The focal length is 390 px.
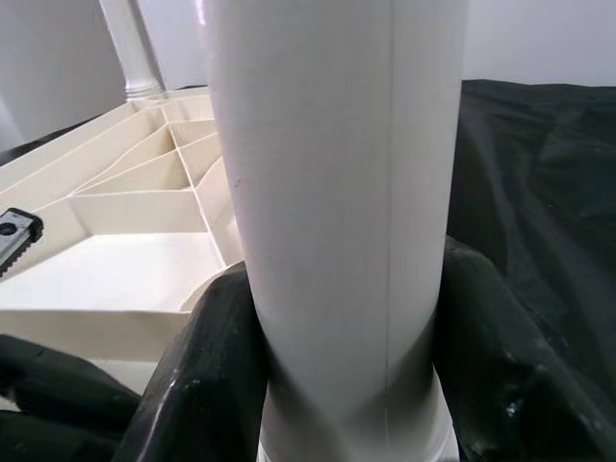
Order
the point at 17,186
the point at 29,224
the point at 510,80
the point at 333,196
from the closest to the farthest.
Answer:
the point at 333,196
the point at 29,224
the point at 17,186
the point at 510,80

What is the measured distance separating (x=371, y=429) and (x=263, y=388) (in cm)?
2.1

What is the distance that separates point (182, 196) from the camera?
257mm

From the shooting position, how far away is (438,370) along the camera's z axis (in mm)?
72

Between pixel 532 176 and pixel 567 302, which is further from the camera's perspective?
pixel 532 176

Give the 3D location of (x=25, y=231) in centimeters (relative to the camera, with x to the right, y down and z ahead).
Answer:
(-9.5, 0.2, 12.9)

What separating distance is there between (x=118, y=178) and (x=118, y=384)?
0.22 meters

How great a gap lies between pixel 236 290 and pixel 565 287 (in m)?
0.21

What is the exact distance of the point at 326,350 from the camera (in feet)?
0.20

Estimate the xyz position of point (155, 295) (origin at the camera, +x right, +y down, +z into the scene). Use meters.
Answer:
(-0.082, 0.037, 0.208)

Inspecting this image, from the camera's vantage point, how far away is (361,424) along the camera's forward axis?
2.71 inches

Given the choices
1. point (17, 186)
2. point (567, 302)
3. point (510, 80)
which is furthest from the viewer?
point (510, 80)

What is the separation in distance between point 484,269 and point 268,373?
44mm

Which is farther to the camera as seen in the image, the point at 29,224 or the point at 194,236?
the point at 194,236

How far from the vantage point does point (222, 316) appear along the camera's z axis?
6.4cm

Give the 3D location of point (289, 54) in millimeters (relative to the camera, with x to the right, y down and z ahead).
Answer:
(-2, -22, 49)

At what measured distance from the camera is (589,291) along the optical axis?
0.686 ft

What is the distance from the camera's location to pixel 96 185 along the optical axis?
289 millimetres

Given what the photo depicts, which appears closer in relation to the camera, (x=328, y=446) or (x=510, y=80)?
(x=328, y=446)

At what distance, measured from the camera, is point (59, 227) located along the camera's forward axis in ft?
0.84

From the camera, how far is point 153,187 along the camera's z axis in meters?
0.32

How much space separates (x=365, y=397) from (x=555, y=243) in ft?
0.77
